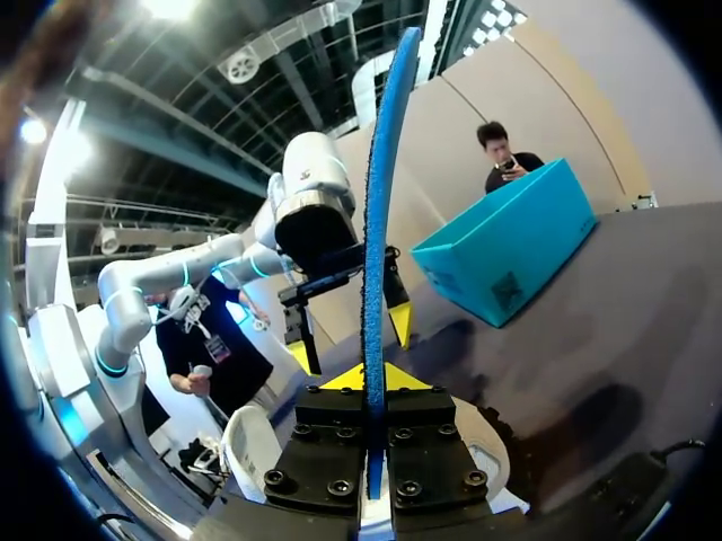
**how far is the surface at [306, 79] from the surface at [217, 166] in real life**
8.9 feet.

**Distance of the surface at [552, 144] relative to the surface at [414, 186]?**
4.1 feet.

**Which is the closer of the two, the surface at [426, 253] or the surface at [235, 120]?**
The surface at [426, 253].

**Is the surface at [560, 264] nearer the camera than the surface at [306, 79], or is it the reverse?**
The surface at [560, 264].

